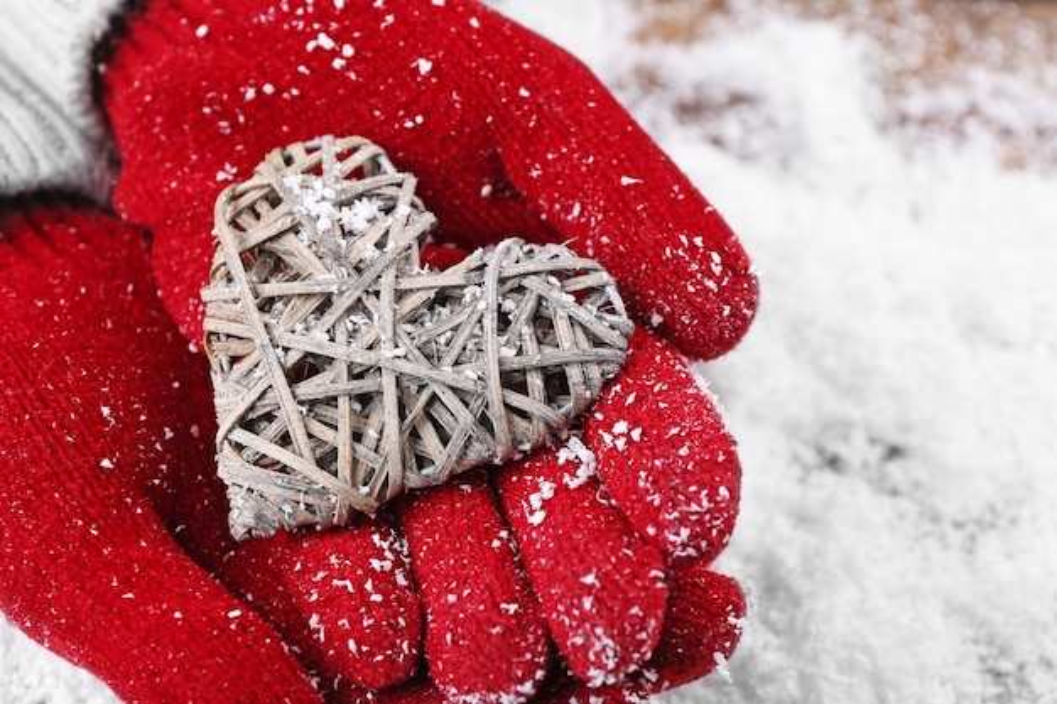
Which lies at a shorter distance from the camera: the wicker heart at x=382, y=340 or point x=777, y=444?
the wicker heart at x=382, y=340
Depth to point x=86, y=186, please.
45.2 cm
Compute the depth of point x=137, y=36 in camera coordinates.
42.2 cm
